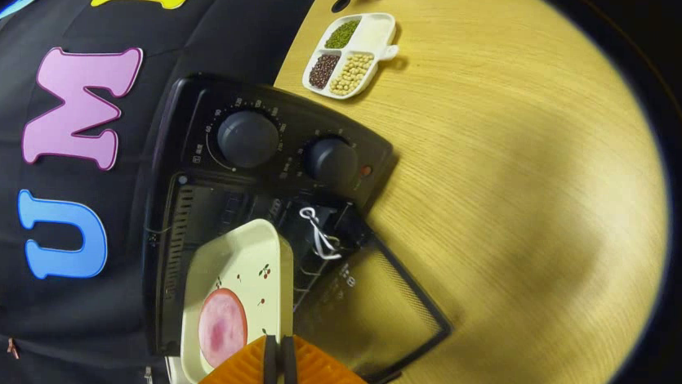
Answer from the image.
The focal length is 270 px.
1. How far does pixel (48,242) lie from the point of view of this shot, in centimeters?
About 40.3 cm.
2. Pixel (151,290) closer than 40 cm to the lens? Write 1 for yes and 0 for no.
1
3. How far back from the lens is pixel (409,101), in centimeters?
About 24.8 cm.
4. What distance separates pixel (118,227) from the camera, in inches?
About 21.1 in.
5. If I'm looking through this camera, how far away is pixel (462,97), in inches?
About 7.9 in.
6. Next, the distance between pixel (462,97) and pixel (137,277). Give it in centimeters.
About 91.0 cm.
